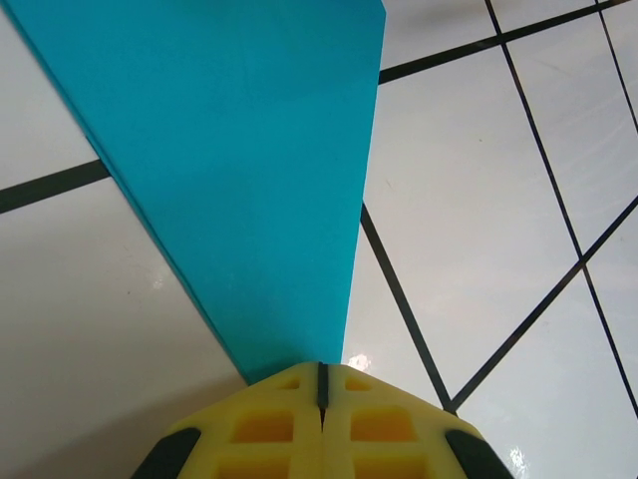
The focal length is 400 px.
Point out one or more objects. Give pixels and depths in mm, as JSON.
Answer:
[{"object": "paper", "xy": [250, 150], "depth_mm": 95}]

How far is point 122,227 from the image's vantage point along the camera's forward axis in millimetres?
79

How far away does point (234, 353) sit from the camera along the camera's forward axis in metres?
0.09

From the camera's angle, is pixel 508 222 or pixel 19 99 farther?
pixel 508 222

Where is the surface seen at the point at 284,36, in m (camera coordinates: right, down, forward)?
(-0.009, -0.054, 0.103)

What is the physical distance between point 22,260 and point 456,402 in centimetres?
11.9

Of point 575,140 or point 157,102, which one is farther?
point 575,140

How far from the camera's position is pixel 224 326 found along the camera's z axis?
8.7 centimetres

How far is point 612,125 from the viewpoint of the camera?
0.20 m

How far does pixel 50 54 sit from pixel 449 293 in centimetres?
11.9

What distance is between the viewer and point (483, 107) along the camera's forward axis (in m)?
0.15

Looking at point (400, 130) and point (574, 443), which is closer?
point (400, 130)

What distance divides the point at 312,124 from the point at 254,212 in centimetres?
3.0

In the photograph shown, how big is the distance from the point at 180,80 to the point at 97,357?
61 mm

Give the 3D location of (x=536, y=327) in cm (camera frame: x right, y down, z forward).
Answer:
(8.3, 3.3, 14.8)

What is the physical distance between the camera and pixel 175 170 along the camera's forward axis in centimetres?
8.5

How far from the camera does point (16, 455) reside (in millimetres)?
67

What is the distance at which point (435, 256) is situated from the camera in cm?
12.4
